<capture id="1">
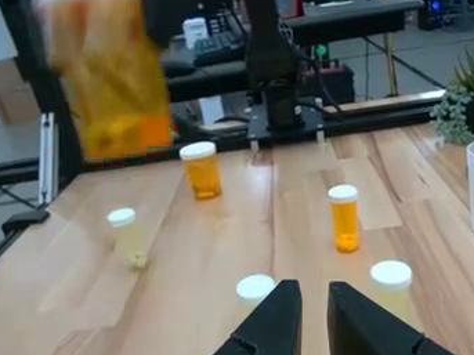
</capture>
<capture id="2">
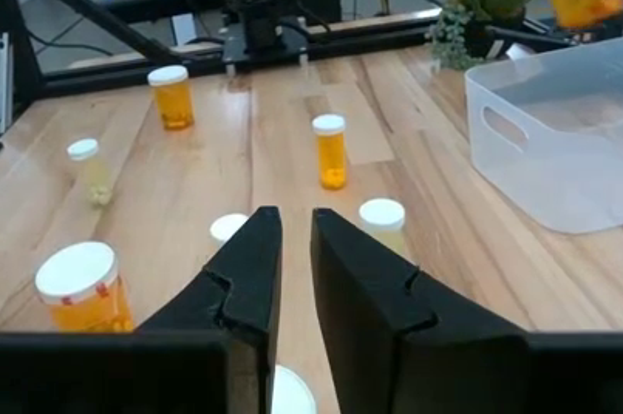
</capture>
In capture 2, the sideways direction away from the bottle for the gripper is right.
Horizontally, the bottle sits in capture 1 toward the left.
